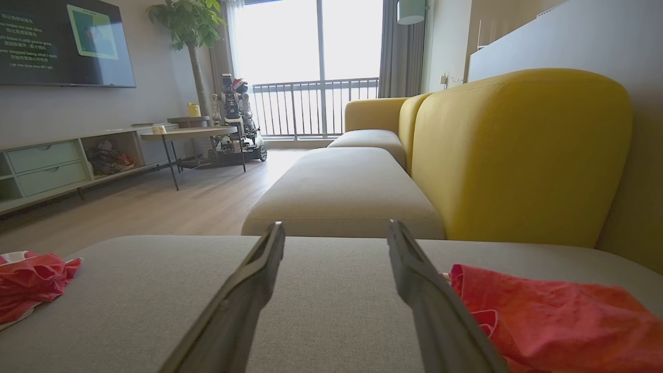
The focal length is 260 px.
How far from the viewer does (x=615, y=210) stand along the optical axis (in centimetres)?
47.9

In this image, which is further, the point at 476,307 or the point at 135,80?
the point at 135,80

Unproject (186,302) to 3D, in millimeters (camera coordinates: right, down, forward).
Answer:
(-182, 147, 319)

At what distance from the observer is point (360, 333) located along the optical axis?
0.26 meters

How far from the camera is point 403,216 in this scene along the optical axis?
666mm

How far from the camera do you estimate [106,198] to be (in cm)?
191.6

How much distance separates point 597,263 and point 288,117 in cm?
352.1

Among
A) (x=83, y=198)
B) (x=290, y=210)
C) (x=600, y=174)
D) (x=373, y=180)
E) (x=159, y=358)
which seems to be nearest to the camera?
(x=159, y=358)

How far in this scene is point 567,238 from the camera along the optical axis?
512 millimetres

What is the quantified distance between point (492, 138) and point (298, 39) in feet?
11.00

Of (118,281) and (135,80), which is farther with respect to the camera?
(135,80)

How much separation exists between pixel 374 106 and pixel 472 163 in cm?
208.3

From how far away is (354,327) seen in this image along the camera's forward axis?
271mm

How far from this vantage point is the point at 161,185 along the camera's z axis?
2.17 metres

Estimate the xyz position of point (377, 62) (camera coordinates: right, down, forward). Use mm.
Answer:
(577, -1520, 3164)

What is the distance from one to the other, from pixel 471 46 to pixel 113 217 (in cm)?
238.2

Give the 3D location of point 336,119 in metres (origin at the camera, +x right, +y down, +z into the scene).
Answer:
(0.079, -0.898, 3.476)

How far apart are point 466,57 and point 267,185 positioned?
1596 mm

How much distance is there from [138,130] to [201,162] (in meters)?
0.70

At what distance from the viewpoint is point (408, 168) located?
1616 millimetres

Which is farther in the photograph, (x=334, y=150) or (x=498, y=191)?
(x=334, y=150)

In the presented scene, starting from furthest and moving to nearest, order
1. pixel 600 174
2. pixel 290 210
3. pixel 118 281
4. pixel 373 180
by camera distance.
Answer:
pixel 373 180, pixel 290 210, pixel 600 174, pixel 118 281

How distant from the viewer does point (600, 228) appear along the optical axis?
489mm
